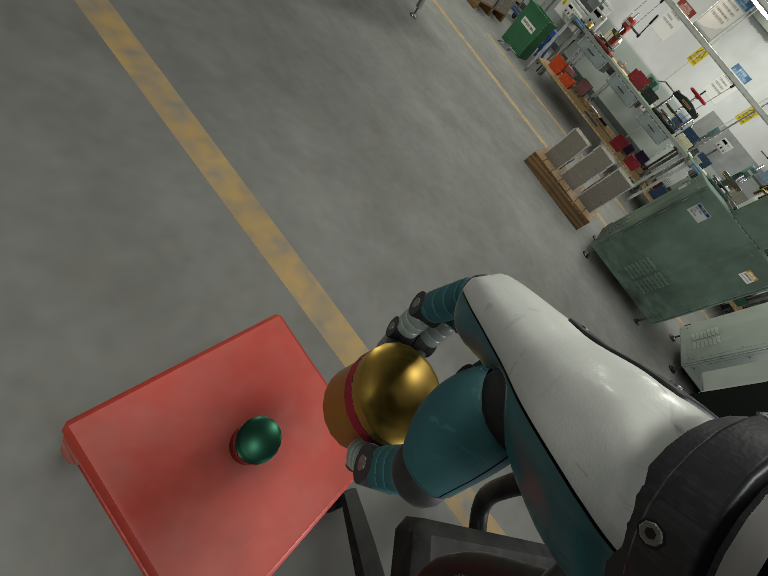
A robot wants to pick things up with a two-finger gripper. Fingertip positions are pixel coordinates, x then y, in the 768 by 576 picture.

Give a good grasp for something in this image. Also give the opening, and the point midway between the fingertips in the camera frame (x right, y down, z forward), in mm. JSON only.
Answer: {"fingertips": [[247, 412], [259, 472]], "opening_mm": 74, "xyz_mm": [-166, 196, 411]}

